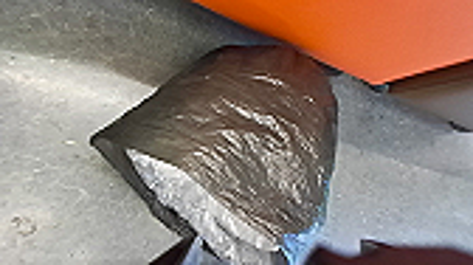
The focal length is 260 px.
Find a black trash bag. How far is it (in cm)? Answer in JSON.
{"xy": [221, 148], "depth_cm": 25.3}
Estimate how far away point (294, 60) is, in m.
0.37
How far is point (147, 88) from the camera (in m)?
0.42
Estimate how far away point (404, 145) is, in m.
0.76
